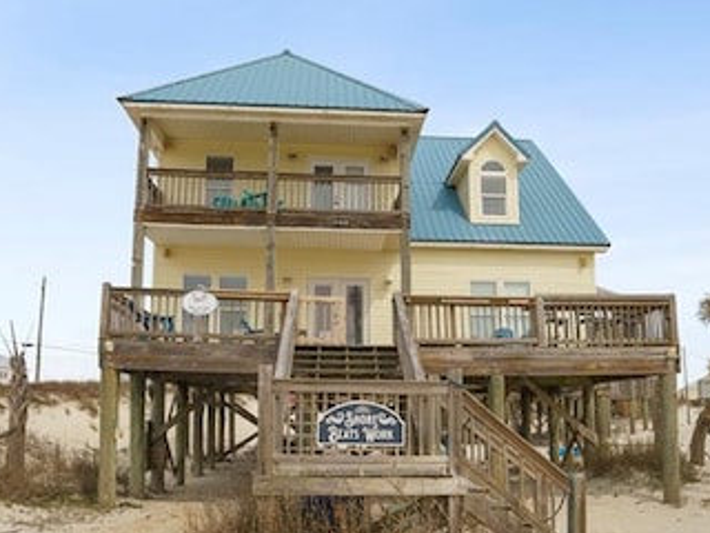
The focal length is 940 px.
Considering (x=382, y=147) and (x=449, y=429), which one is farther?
(x=382, y=147)

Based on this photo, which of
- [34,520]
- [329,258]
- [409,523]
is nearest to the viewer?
[409,523]

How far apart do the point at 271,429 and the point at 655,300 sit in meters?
9.23

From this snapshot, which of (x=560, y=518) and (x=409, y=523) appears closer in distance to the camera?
(x=409, y=523)

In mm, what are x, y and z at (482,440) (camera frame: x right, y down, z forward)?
(1681, 2282, 12648)

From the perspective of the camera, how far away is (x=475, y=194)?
26050 mm

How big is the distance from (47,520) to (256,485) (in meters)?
5.59

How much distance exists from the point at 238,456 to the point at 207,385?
9431 mm

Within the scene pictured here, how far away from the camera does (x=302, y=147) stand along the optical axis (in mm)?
24454

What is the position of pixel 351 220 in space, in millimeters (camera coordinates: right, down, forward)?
(-78, -1052, 21503)

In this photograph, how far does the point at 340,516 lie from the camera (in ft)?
38.8

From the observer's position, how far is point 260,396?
1251cm

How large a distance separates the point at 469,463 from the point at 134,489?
854 cm

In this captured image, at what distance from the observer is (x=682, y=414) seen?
2805 inches

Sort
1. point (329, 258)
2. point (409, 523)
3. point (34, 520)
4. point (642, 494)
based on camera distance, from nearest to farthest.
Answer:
1. point (409, 523)
2. point (34, 520)
3. point (642, 494)
4. point (329, 258)

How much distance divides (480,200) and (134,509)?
13.1 metres

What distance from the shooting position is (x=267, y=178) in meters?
22.1

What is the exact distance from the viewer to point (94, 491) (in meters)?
18.5

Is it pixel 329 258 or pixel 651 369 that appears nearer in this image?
pixel 651 369

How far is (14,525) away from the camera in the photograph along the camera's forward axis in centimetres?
1534

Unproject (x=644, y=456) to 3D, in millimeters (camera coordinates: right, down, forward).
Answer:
(6712, 4369, 22301)

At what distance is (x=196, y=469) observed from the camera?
2443cm

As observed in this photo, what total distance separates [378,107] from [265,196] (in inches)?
139
